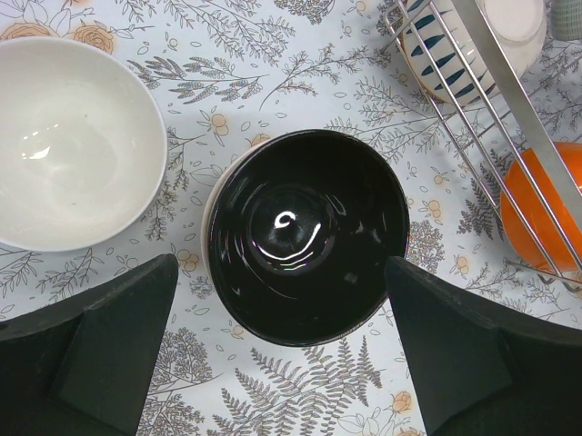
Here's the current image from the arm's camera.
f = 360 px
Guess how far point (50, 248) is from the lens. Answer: approximately 18.9 centimetres
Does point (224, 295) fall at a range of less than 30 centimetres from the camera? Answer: yes
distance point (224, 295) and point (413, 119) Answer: approximately 24.2 centimetres
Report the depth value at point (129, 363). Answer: approximately 10.5 centimetres
